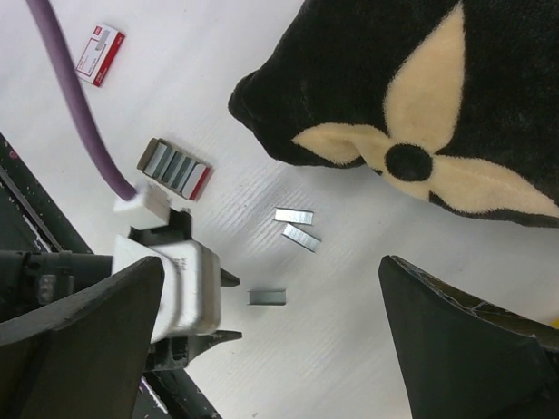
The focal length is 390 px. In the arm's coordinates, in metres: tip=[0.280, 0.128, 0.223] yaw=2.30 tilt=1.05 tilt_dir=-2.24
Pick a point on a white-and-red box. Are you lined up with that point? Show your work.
White-and-red box: at (106, 38)
Where the gripper would land if lowered vertically: (340, 268)
Offset right in the picture: about -0.260 m
Offset up in the picture: about 0.266 m
Picture right, in the arm's axes = (cos(yaw), sin(yaw)) = (cos(2.30), sin(2.30)) = (-0.666, 0.746)
Picture up, in the arm's axes = (-sin(yaw), cos(yaw)) = (-0.746, -0.666)
Move = offset right * picture right + offset up * picture up = -0.260 * (-0.666, 0.746) + 0.266 * (-0.746, -0.666) = (-0.025, -0.371) m
Target = tip + move = (0.280, 0.128) + (-0.025, -0.371) = (0.255, -0.243) m
Length of the move = sqrt((-0.025)^2 + (-0.371)^2) = 0.372 m
Lined up (within 0.02 m)? 0.372 >= 0.02, so no
